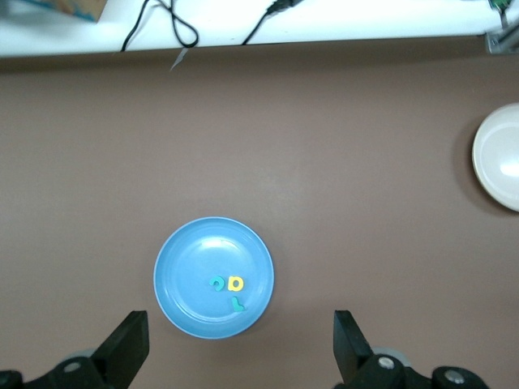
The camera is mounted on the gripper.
(1) How wide is the blue plate located at (213,275) from the gripper's point of view (cm)?
Solution: I'd estimate 19.7cm.
(2) Say the depth of the blue plate located at (213,275). (in cm)
Solution: It's about 53.5cm away.
